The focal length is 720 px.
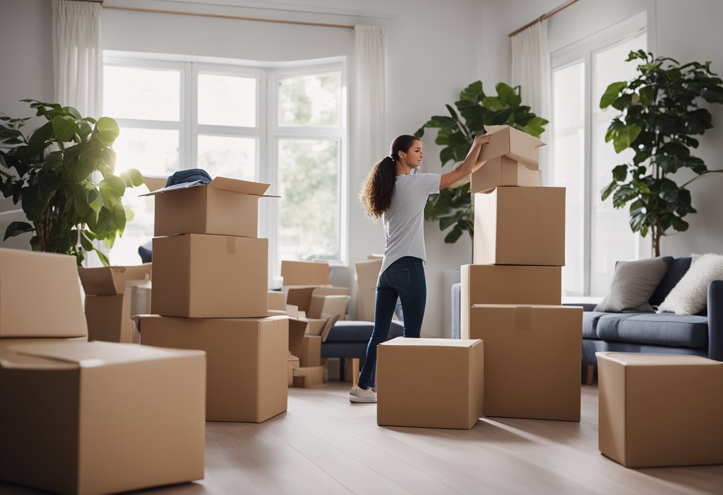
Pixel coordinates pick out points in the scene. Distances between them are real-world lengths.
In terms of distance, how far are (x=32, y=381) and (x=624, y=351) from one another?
3.10 meters

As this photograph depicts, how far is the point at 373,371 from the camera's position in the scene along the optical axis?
3625 mm

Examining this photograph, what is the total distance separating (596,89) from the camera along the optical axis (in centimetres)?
567

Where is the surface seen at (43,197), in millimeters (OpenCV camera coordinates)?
(-2116, -330, 4758)

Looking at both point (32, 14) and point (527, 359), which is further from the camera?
point (32, 14)

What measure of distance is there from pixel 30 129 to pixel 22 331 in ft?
12.8

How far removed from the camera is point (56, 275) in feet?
7.77

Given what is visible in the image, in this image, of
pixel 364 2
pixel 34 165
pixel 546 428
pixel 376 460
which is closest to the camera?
pixel 376 460

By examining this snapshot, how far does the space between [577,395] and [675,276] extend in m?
1.60

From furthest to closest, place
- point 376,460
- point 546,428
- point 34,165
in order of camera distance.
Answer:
1. point 34,165
2. point 546,428
3. point 376,460

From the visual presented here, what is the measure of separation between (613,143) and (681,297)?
5.41ft

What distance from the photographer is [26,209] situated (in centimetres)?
479

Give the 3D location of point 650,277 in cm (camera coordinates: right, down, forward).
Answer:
(176, 18, 436)

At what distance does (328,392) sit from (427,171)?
2.71 meters

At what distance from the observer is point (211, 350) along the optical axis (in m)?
3.13

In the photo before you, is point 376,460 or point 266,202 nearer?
point 376,460

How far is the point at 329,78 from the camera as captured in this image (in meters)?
6.45

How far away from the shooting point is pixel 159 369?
1.98 m

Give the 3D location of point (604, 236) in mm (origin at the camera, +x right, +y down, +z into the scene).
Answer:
(1886, -85, 5559)

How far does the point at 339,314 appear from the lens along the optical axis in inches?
202

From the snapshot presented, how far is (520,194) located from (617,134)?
5.64 ft

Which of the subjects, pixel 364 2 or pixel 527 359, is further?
pixel 364 2

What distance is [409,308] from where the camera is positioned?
135 inches
